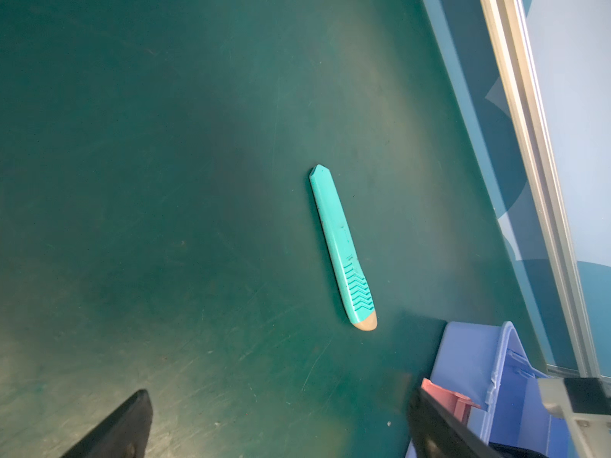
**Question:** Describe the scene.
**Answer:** A teal utility knife with a tan end lies on a dark green, lightly scratched surface. A blue-purple bin with something reddish by it sits at the lower right, near a metal rail and blue and white panels. Two dark gripper tips show at the bottom edge.

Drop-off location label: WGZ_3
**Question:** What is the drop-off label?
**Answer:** WGZ_3

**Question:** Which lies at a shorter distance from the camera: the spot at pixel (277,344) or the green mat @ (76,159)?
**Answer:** green mat @ (76,159)

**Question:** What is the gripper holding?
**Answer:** The gripper isn't holding anything.

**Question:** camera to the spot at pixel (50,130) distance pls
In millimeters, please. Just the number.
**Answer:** 121

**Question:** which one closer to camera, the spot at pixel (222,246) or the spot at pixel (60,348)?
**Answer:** spot at pixel (60,348)

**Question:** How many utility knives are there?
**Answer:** Just one.

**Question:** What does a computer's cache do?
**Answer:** It keeps frequently used data close at hand so it can be accessed faster.

